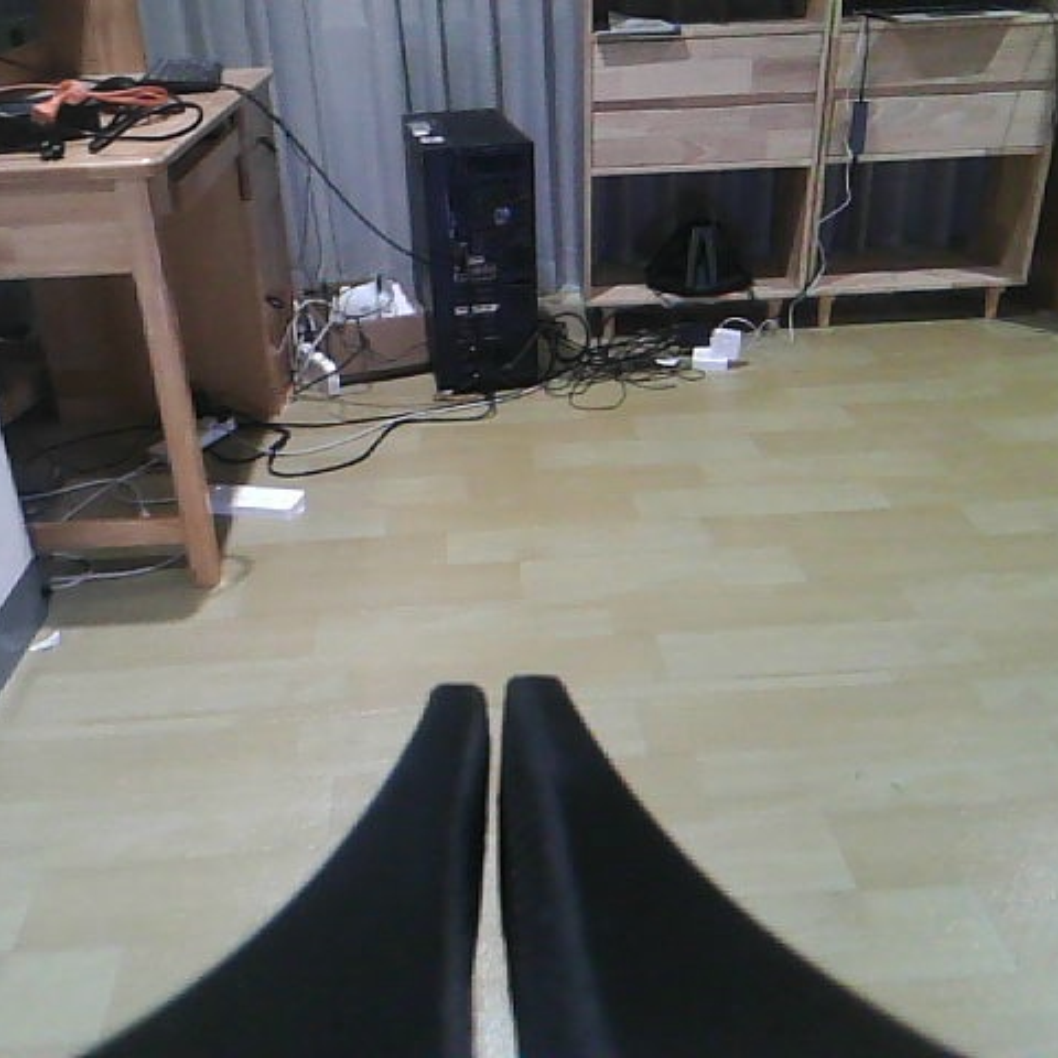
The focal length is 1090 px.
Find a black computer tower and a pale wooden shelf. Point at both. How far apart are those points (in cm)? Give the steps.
Black computer tower: at (470, 245), depth ~ 249.6 cm
Pale wooden shelf: at (719, 133), depth ~ 270.0 cm
Offset across the image ~ 68.8 cm
Depth offset = 270.0 - 249.6 = 20.4 cm
Total distance = sqrt(offset across the image**2 + depth offset**2) = sqrt(68.8**2 + 20.4**2) = 71.8 cm
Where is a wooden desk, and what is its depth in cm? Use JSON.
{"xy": [91, 186], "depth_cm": 161.0}
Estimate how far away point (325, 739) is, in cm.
152.4
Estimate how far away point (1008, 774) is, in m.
1.416
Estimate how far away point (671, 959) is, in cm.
6.7
